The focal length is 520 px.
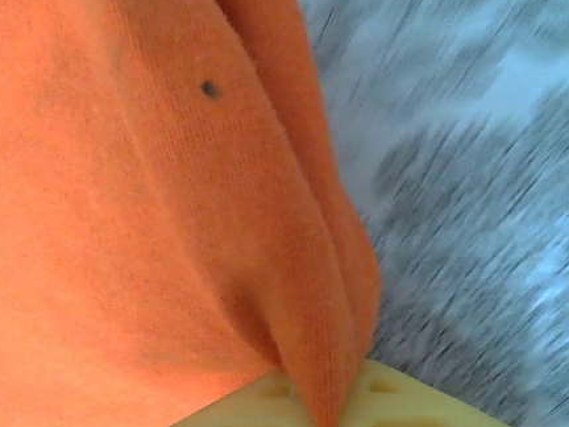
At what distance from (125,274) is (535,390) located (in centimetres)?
10.2

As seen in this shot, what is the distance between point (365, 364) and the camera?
8.9 centimetres

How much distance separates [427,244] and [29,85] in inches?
3.82

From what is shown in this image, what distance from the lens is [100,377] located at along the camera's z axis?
12.8 centimetres

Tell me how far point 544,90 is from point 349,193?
51 millimetres

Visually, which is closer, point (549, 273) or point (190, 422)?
point (190, 422)

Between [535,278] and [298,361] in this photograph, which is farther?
[535,278]

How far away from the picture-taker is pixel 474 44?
0.374ft

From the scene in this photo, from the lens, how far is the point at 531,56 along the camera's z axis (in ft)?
0.366

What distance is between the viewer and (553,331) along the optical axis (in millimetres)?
121

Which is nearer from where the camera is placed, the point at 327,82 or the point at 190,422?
the point at 190,422

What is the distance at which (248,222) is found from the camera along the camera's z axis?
3.26 inches

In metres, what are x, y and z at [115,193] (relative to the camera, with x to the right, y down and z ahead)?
(-0.036, -0.004, 0.113)

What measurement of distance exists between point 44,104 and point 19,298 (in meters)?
0.048

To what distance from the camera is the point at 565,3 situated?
108 millimetres

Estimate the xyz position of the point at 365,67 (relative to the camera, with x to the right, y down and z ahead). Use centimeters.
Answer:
(1.9, -3.5, 12.1)

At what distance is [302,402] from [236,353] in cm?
3.6

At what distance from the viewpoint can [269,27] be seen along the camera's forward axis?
9.7 centimetres

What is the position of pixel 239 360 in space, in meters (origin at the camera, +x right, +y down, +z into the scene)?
(-0.009, 0.031, 0.111)

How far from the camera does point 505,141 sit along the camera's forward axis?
0.381 feet

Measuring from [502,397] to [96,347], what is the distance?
100mm
